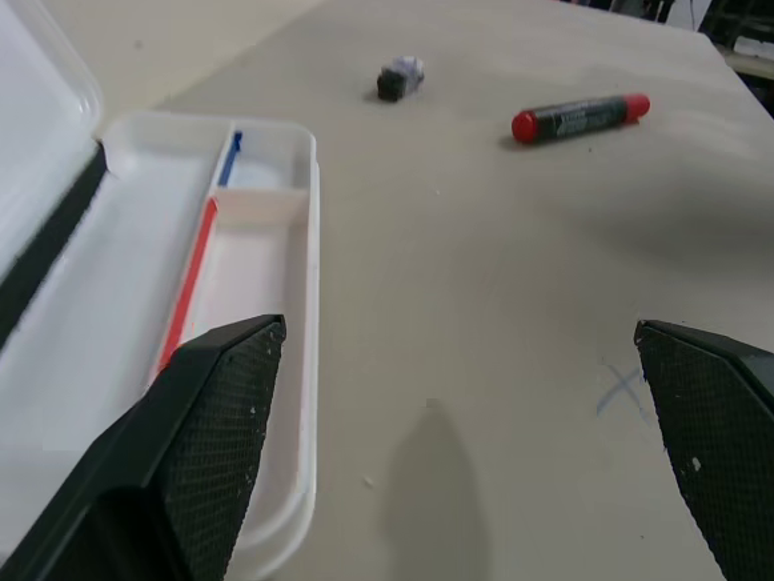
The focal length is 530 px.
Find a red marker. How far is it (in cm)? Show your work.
Position in the image: (566, 120)
Edges: (578, 101), (583, 132)
Span in pixels = √((583 - 578)² + (132 - 101)²) = 31 px
True span ≈ 1.9 cm
Depth = focal length · true span / span in pixels = 530 · 1.9 / 31 = 32.5 cm
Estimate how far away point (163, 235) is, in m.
0.193
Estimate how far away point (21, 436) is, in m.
0.128
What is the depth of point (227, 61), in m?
0.338
